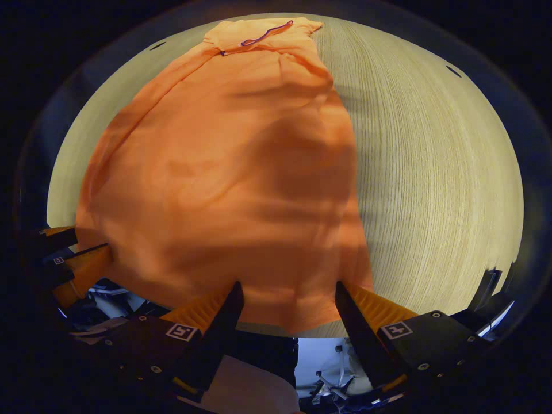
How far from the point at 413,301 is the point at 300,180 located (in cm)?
17.6

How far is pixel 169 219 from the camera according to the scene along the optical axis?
0.444 feet

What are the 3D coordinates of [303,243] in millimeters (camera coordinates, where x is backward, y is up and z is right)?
(-127, -29, 20)

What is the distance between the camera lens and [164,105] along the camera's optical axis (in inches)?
5.36

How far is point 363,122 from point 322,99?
4.4 cm

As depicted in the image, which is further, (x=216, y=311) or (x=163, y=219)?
(x=163, y=219)

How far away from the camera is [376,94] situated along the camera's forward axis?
141mm

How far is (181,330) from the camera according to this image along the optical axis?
0.061 m

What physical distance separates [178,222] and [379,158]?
7.03 inches

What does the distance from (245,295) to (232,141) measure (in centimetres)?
13.8

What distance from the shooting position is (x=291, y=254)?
128mm

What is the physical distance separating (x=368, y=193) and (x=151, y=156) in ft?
0.645

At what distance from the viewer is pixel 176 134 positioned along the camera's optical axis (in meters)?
0.138

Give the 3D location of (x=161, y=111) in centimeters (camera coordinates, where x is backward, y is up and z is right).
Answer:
(-13.7, 11.2, -11.9)

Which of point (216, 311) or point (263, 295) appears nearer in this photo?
point (216, 311)

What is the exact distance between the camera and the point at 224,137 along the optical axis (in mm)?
134

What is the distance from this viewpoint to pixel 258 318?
0.130m

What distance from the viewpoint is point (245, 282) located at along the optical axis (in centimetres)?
12.9

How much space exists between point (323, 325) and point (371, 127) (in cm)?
21.1

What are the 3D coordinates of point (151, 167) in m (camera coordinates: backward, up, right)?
(-0.138, 0.042, -0.115)
